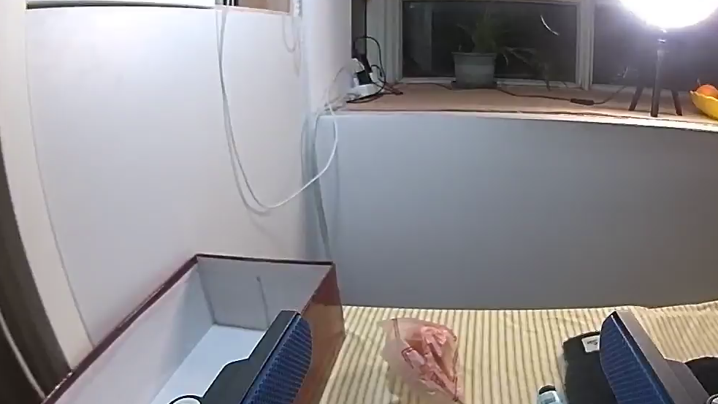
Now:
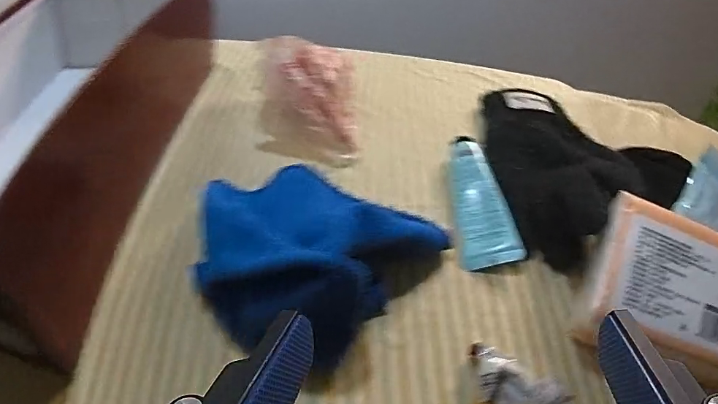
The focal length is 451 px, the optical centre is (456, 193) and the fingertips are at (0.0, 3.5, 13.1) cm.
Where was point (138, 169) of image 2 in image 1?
out of view
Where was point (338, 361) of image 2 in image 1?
out of view
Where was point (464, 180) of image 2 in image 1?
out of view
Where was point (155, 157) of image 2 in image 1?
out of view
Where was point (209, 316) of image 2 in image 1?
out of view
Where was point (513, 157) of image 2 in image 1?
[587, 396]
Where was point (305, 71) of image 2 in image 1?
[421, 352]
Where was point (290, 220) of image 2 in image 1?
out of view
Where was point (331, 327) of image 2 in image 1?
out of view
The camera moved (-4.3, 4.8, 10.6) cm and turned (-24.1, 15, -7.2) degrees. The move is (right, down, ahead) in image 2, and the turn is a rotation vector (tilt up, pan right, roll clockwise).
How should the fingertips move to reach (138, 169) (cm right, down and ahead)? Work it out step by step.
Same point in image 1: out of view, so can't triangulate
Estimated depth ≈ 22.9 cm
Right of the camera ≈ -19.8 cm
Down from the camera ≈ -1.5 cm
From the fingertips = (right, down, depth) − fingertips = (-19.8, -1.5, 22.9) − (0.0, 3.5, 13.1) = (-19.8, -5.0, 9.8) cm
Between the fingers? no
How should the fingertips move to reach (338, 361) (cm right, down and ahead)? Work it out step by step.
Same point in image 1: out of view, so can't triangulate
Estimated depth ≈ 19.0 cm
Right of the camera ≈ -5.4 cm
Down from the camera ≈ 7.6 cm
From the fingertips = (right, down, depth) − fingertips = (-5.4, 7.6, 19.0) − (0.0, 3.5, 13.1) = (-5.4, 4.1, 5.9) cm
Between the fingers? no
